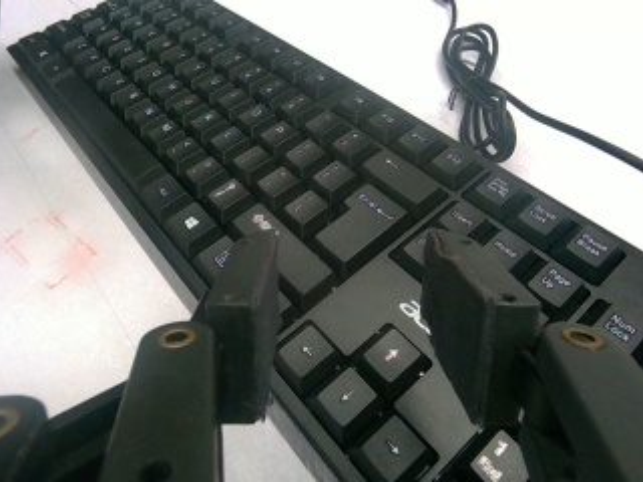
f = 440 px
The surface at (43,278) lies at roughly 186 mm from the camera.
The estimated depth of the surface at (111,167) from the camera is 204 mm.
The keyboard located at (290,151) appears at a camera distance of 192 mm.
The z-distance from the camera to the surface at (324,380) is 138 mm.
